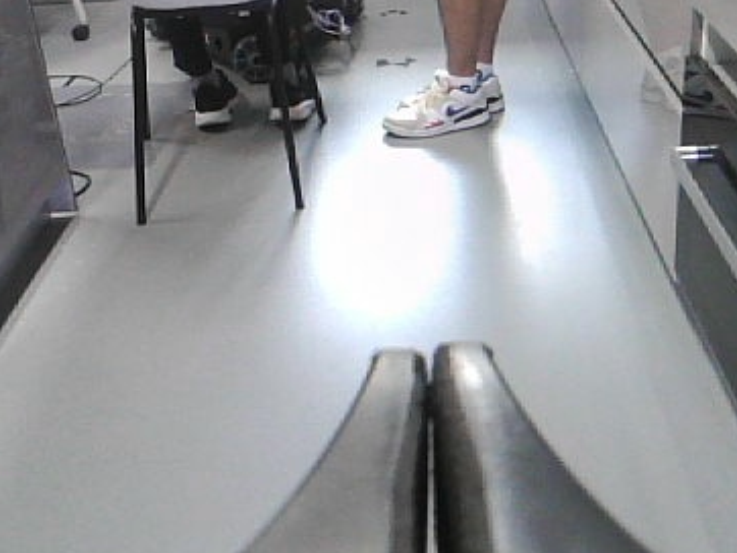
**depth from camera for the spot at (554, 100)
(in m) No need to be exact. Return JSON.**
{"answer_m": 2.66}

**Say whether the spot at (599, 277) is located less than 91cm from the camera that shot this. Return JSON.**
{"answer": false}

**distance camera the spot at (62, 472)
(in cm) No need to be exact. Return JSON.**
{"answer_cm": 157}

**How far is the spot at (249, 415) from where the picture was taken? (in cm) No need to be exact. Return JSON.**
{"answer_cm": 164}

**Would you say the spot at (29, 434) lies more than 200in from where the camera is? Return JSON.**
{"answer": false}

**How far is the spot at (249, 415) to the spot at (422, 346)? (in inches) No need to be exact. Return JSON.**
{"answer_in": 12}

